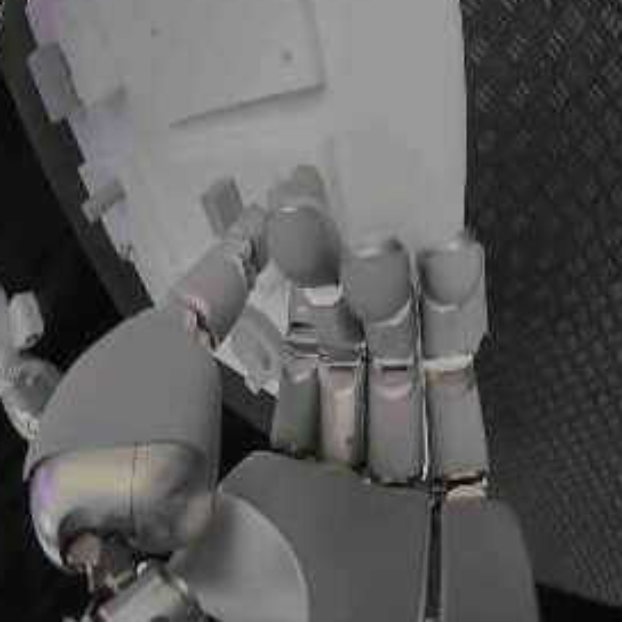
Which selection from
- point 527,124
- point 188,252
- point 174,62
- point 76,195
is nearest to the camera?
point 527,124

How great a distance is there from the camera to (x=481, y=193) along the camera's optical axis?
104mm

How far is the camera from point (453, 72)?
0.272 ft

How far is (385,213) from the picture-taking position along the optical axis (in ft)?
0.412

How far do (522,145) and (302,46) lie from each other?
8.1cm

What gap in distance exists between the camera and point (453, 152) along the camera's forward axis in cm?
9.8

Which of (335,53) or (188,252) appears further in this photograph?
(188,252)

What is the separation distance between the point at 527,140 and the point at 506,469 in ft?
0.559

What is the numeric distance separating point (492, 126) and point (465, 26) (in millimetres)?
28

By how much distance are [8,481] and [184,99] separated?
56.13 inches

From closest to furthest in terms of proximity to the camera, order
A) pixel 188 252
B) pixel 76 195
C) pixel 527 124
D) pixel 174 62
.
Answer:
pixel 527 124 < pixel 174 62 < pixel 188 252 < pixel 76 195

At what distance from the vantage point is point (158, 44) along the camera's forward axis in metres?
0.122

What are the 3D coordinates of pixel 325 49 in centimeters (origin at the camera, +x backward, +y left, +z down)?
(-9.7, -0.8, -7.6)

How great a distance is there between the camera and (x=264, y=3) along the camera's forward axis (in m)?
0.088

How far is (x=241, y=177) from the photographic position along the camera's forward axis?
0.484ft

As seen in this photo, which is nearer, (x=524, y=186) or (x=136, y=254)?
(x=524, y=186)

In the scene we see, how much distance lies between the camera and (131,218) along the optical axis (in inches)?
9.83

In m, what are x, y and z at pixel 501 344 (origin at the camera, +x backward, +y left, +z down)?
(-0.135, -0.091, 0.014)

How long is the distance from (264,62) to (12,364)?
1.263 ft

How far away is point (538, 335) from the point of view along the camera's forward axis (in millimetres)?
121

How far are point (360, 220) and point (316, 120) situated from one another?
40mm

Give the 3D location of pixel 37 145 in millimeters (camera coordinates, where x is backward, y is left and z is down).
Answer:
(-402, 513, -246)
